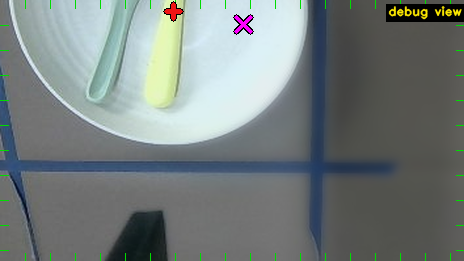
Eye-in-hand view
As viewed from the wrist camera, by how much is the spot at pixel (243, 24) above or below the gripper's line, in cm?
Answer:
Up by 1.6 cm.
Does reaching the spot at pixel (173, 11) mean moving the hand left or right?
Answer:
Left.
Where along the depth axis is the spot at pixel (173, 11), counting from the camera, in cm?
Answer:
Around 41.9 cm.
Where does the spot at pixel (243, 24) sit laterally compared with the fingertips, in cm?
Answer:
Left by 6.1 cm.
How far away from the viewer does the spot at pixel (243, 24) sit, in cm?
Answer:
Around 43.1 cm.
